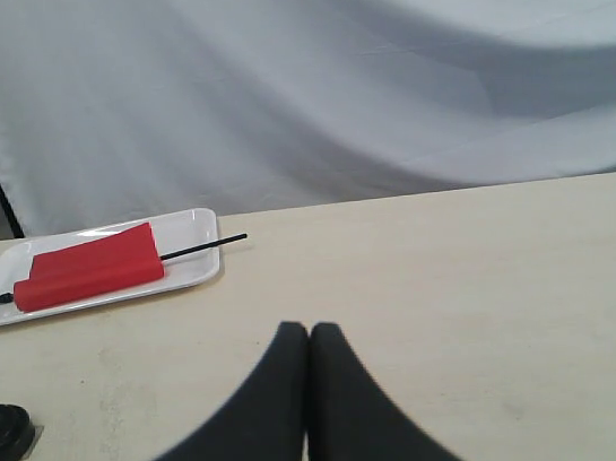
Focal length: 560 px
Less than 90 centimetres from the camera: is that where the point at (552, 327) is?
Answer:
yes
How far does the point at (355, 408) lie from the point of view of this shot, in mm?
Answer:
83 millimetres
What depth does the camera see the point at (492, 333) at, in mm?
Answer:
456 millimetres
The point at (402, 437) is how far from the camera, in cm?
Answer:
7.5 centimetres
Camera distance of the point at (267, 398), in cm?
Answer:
8.6 centimetres
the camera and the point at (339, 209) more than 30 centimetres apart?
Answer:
yes
